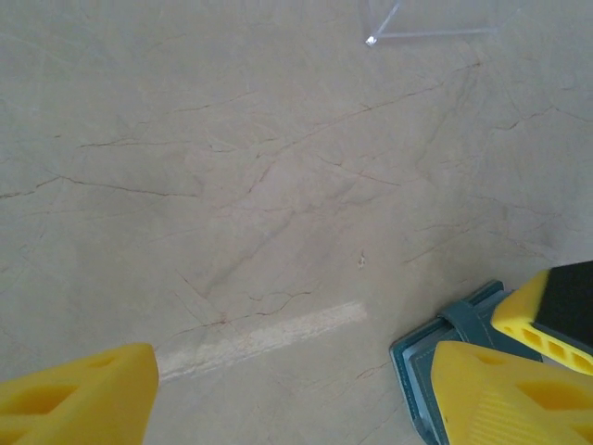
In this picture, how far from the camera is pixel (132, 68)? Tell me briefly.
Along the camera's viewing axis, pixel (132, 68) is 6.6 inches out.
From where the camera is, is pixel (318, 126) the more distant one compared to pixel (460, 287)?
no
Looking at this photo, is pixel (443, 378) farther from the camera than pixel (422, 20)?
no
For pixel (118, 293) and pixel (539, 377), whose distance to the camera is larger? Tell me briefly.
Between pixel (118, 293) and pixel (539, 377), the one lying at greater depth is pixel (118, 293).
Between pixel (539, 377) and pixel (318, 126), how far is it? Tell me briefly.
A straight line from pixel (318, 126) to pixel (539, 377) would be 6.4 inches long.
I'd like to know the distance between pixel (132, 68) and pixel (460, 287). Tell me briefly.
distance from pixel (132, 68) to pixel (460, 287) is roughly 9.5 inches
